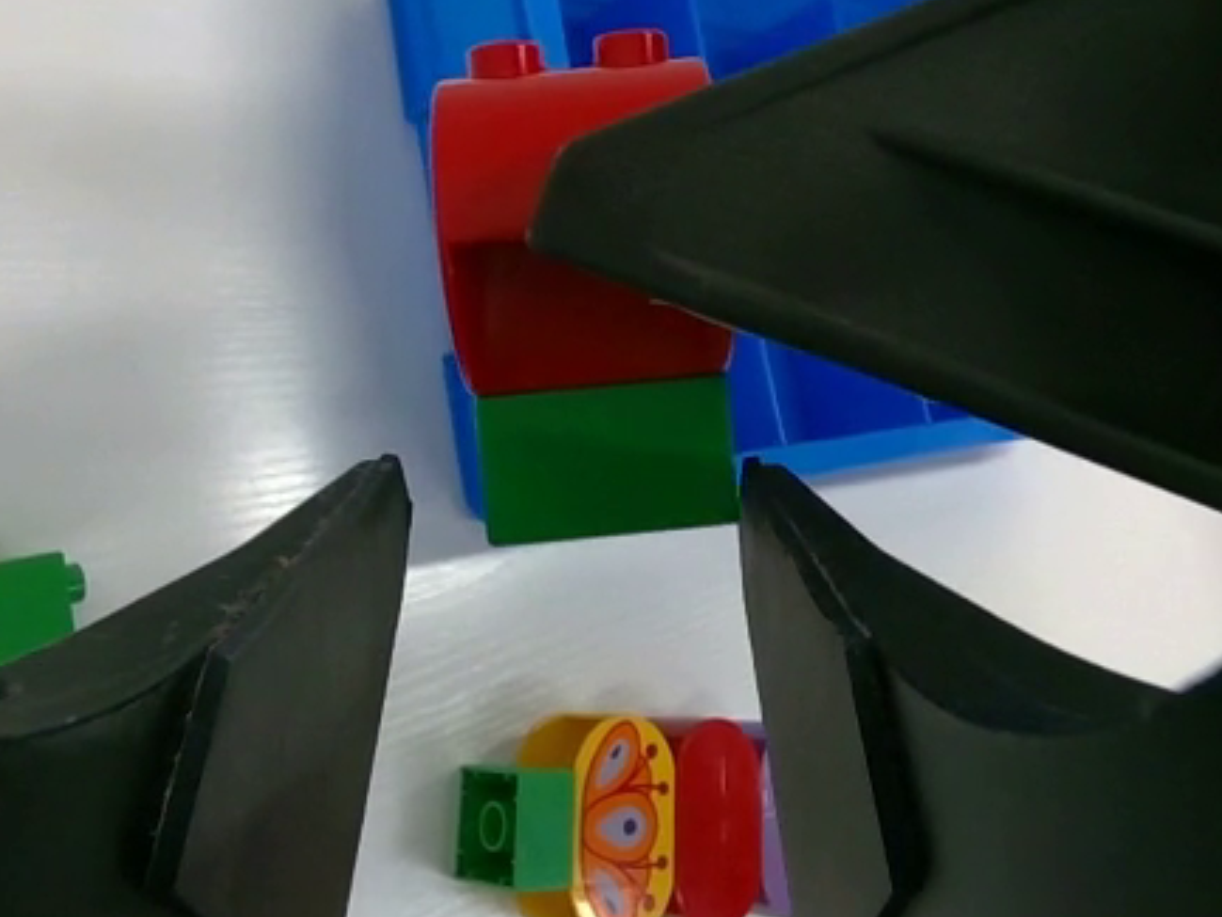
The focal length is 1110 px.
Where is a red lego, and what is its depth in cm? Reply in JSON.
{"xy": [540, 323], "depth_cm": 12.9}
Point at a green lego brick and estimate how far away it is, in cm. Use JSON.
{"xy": [636, 455], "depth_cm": 13.6}
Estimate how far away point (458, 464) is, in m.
0.350
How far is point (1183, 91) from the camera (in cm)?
11.2
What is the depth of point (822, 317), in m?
0.112
